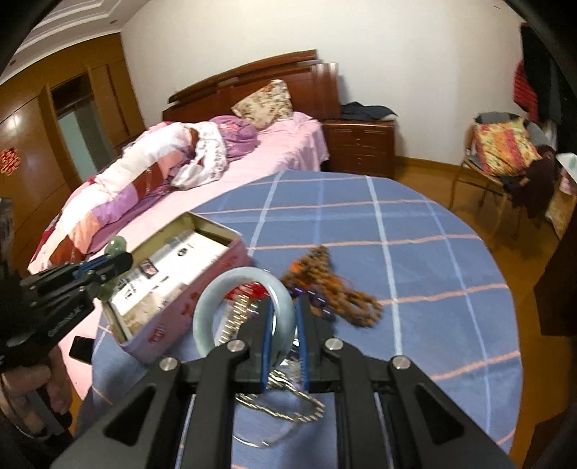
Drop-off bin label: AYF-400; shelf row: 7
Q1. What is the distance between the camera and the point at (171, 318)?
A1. About 206 mm.

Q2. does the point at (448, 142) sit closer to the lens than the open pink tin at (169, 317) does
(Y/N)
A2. N

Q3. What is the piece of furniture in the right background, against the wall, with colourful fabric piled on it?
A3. It is a chair with a patterned cushion and some clothes on it.

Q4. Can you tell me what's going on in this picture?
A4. A black gripper is positioned over a blue striped surface holding a box, a ring and some jewellery, in a bedroom with a pink-covered bed behind.

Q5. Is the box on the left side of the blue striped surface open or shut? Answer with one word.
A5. Open

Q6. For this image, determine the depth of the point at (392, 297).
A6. Roughly 209 mm.

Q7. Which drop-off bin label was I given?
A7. AYF-400

